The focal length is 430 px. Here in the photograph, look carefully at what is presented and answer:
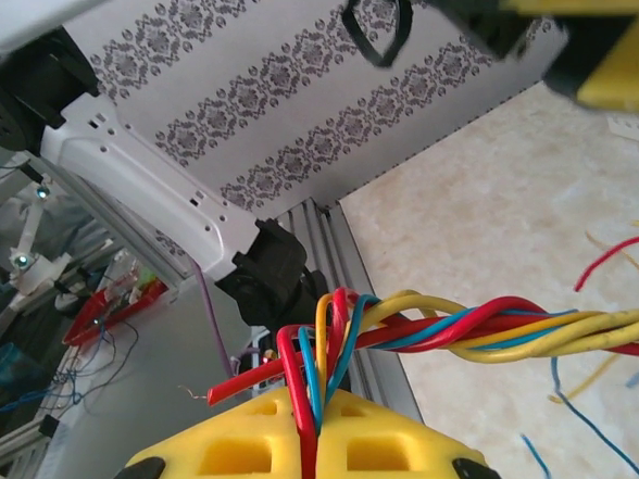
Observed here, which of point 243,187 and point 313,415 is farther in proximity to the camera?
point 243,187

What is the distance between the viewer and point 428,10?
63.5 centimetres

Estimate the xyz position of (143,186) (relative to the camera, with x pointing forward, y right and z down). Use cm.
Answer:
(36.9, -15.3, -4.6)

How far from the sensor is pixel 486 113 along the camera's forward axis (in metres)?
0.659

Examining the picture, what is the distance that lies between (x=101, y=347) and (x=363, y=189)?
554 millimetres

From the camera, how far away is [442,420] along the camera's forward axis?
0.349 m

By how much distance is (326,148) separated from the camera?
723 millimetres

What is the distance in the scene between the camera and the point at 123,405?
60.8cm

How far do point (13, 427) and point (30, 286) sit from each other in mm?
1916

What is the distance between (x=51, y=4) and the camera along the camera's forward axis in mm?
261

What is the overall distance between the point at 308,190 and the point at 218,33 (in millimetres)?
284

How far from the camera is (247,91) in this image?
25.88 inches

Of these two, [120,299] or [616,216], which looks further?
[120,299]

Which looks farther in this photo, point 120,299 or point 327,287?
point 120,299

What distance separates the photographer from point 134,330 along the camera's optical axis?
0.733m

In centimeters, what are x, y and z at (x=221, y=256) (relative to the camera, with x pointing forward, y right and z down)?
(39.4, -9.1, 1.6)

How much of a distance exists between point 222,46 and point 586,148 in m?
0.495
